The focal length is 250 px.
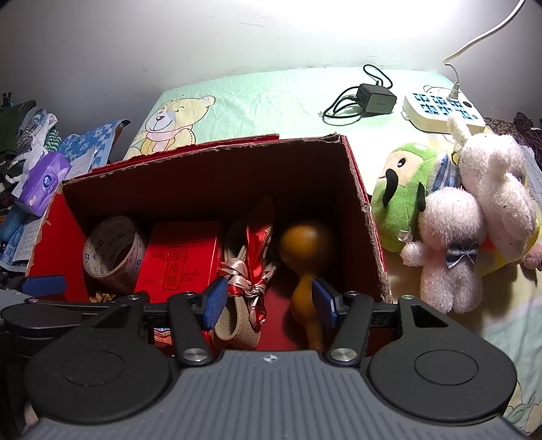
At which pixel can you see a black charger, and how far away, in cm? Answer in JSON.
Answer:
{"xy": [374, 98], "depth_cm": 37.4}

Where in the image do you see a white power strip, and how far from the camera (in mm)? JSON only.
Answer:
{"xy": [440, 112], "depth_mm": 355}

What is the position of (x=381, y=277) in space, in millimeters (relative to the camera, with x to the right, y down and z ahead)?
(59, 32, 124)

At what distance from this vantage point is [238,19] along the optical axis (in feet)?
1.41

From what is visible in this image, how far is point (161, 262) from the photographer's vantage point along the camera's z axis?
0.24 m

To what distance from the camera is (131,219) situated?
9.94 inches

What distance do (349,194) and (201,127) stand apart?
13.94 inches

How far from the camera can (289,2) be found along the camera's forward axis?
15.64 inches

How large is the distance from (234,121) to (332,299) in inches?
16.00

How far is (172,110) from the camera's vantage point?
0.49 m

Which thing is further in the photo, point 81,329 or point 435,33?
point 435,33

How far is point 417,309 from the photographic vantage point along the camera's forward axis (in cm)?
7.7

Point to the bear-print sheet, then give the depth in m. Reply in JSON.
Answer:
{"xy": [176, 122], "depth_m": 0.460}

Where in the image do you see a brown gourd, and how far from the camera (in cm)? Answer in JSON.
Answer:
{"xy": [307, 250], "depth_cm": 22.4}

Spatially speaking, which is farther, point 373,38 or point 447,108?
point 373,38

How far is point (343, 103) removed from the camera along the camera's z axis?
0.43 metres

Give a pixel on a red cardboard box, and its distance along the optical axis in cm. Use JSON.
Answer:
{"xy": [366, 217], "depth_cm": 14.4}

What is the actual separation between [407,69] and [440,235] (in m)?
0.57

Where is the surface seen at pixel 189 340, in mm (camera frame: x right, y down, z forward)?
(-23, 34, 61)

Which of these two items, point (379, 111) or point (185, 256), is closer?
point (185, 256)

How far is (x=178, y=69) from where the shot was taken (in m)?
0.52

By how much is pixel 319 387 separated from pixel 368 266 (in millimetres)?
112
